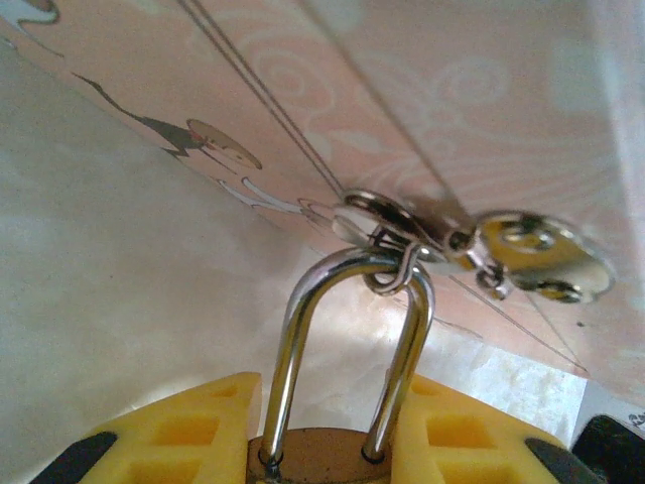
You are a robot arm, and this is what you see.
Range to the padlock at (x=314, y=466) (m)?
0.075
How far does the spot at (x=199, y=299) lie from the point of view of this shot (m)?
0.100
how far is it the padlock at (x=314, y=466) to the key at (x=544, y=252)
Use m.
0.057
